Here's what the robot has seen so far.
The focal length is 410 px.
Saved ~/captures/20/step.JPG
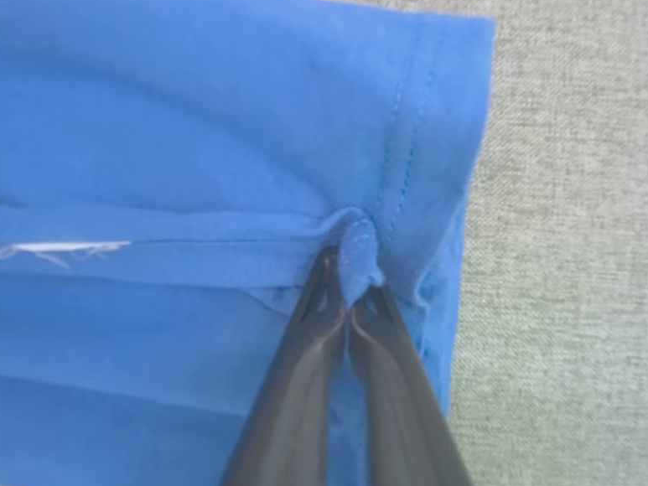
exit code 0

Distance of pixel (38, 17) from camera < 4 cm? no
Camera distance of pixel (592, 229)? 9.9 cm
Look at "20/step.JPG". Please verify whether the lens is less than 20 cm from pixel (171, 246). yes
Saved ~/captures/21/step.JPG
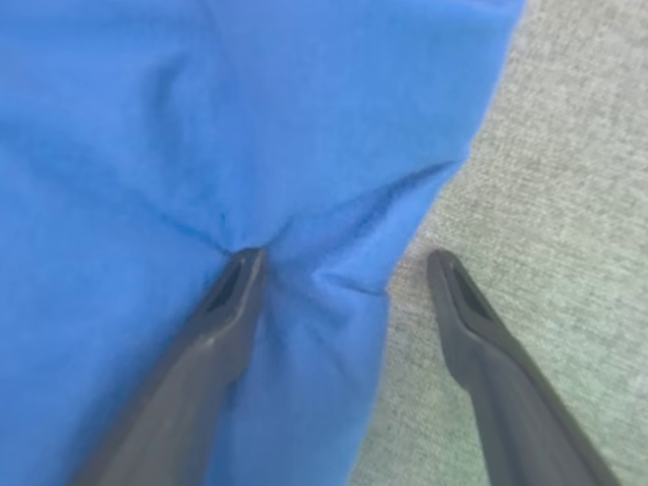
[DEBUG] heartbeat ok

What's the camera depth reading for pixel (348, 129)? 9.6 cm
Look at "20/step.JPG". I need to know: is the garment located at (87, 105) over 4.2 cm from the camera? yes
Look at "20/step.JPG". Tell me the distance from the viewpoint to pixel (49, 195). 10.1 cm
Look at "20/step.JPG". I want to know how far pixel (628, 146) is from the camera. 9.7 cm
